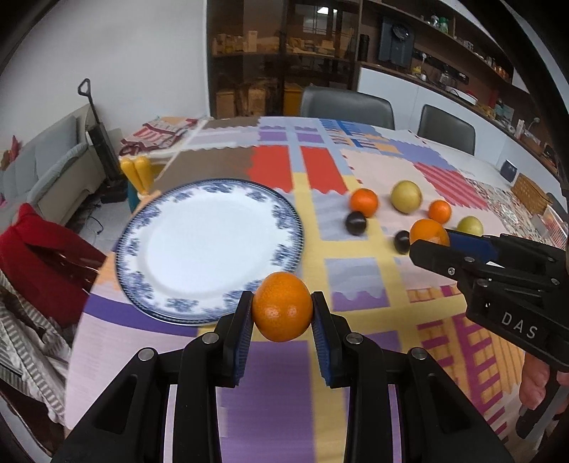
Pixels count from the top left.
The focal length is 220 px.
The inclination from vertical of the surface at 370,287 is 90 degrees.
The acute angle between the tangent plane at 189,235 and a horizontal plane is 2 degrees.
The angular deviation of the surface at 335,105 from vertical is 27 degrees.
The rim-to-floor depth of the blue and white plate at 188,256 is 0.013 meters.
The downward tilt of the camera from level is 44 degrees.
